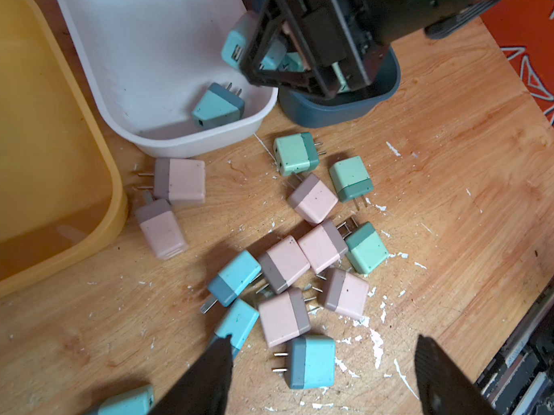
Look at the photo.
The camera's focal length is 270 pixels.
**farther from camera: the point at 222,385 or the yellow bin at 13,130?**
The yellow bin at 13,130

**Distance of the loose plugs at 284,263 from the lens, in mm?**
282 millimetres

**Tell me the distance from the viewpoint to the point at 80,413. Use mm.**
255 millimetres

